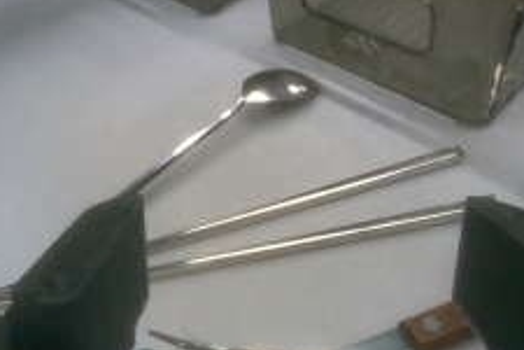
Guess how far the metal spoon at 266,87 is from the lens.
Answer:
28.5 cm
